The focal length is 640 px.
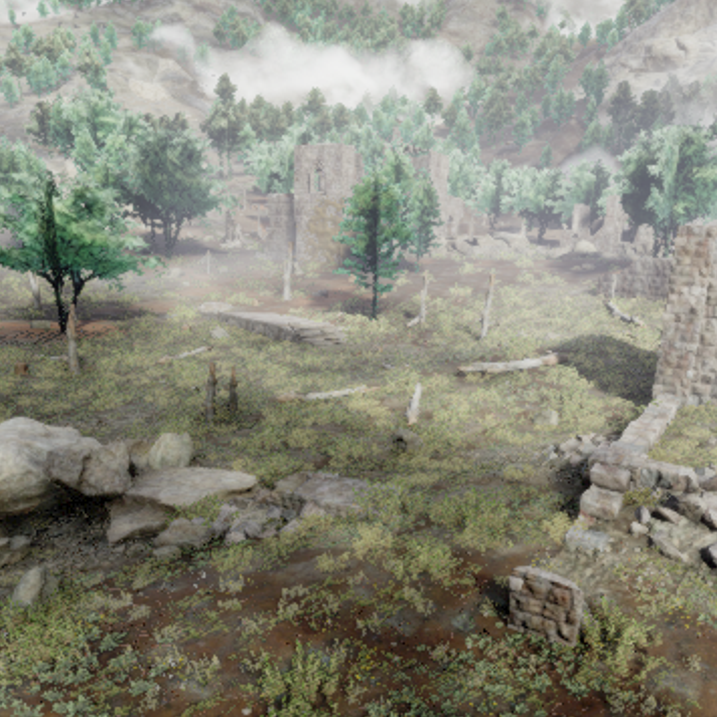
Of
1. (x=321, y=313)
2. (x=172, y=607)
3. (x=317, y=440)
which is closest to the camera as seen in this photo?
(x=172, y=607)

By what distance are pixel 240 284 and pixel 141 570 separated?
47.8 metres

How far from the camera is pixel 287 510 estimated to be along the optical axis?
53.3ft

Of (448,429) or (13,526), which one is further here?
(448,429)

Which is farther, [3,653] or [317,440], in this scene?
[317,440]

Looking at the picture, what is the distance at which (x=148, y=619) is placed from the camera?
12.0m

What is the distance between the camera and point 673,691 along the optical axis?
921 centimetres

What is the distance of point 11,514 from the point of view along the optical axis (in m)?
18.5

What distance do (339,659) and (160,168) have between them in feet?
236

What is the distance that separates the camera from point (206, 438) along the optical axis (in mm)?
23397

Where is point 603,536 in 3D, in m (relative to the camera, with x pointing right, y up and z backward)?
(5.32, -3.88, -13.03)

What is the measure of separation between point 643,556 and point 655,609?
1407 millimetres

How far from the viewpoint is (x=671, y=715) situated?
29.1 ft

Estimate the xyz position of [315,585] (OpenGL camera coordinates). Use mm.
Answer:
(-845, -4493, -12419)

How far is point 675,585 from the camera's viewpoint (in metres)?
11.6

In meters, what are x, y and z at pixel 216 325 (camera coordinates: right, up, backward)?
(-9.64, 1.92, -48.20)

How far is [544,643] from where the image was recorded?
10610 mm

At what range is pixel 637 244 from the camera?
239 feet

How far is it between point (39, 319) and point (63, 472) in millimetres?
34835

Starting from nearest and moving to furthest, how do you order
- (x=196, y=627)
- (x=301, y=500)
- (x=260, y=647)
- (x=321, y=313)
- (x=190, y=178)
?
(x=260, y=647), (x=196, y=627), (x=301, y=500), (x=321, y=313), (x=190, y=178)

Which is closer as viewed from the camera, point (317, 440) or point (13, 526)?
point (13, 526)

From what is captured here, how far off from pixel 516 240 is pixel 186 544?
72003 mm

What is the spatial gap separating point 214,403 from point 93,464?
8.51m
